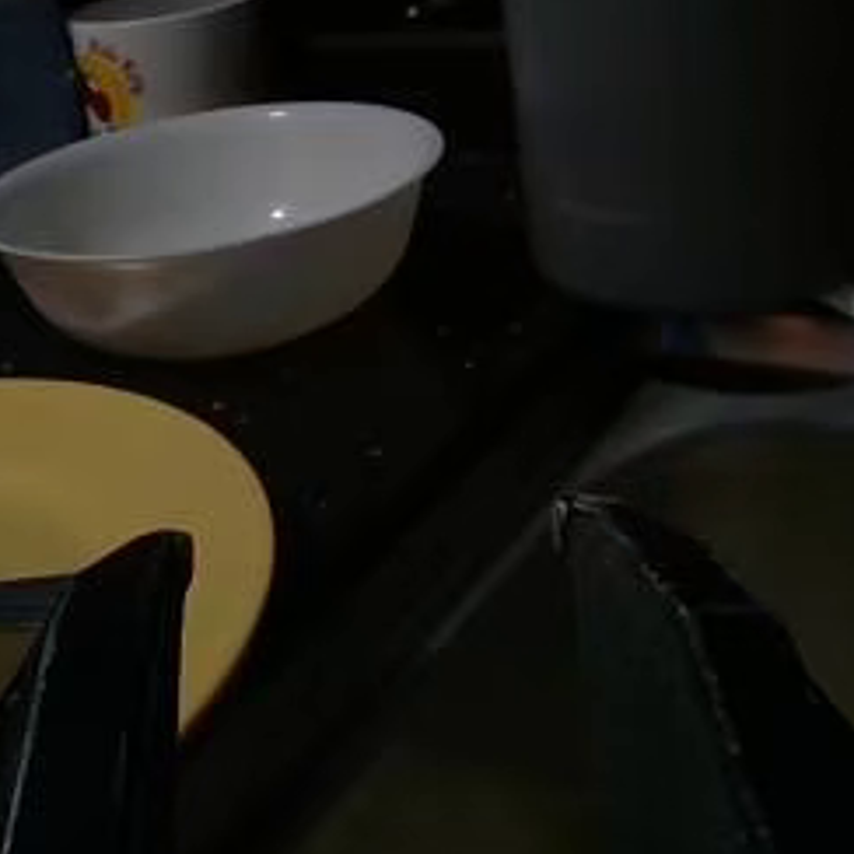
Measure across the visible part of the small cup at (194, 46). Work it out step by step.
Physical size ≈ 7.4 cm
Endpoints: (81, 69), (256, 34)
Apparent size = sqrt((256 - 81)^2 + (69 - 34)^2) = 178 px
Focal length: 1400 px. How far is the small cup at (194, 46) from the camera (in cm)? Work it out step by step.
Depth = focal length * physical size / apparent size = 1400 * 7.4 / 178 = 58.2 cm
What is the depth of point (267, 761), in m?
0.289
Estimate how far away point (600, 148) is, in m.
0.415
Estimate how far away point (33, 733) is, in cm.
8.1
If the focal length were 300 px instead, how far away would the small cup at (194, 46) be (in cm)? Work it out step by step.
Depth = focal length * physical size / apparent size = 300 * 7.4 / 178 = 12.5 cm
